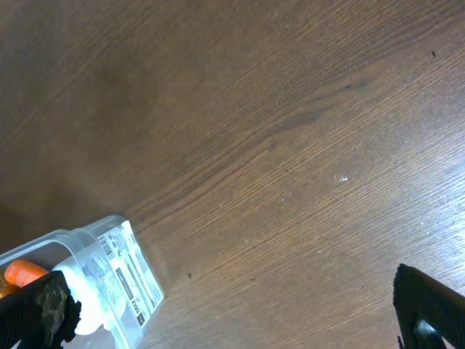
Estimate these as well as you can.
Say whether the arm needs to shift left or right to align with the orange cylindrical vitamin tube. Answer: The answer is left.
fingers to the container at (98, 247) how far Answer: Around 209 mm to the container at (98, 247).
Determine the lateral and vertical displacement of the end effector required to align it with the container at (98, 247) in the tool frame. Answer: Go 106 mm to the left and 101 mm down.
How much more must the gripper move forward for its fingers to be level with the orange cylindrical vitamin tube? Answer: About 197 mm.
